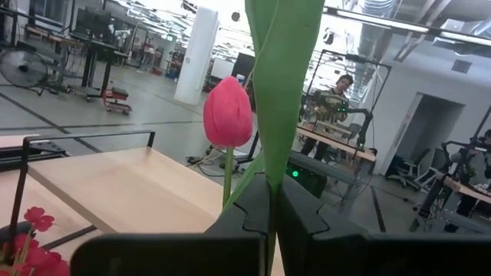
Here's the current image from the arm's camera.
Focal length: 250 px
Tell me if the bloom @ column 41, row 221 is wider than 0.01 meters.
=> yes
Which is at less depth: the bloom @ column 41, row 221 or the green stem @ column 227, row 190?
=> green stem
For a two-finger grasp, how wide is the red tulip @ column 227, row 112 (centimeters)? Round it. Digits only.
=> 3
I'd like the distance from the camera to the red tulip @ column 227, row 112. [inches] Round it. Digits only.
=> 6
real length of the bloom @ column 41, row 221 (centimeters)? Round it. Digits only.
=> 3
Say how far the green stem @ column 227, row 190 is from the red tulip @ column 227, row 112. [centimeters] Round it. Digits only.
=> 5
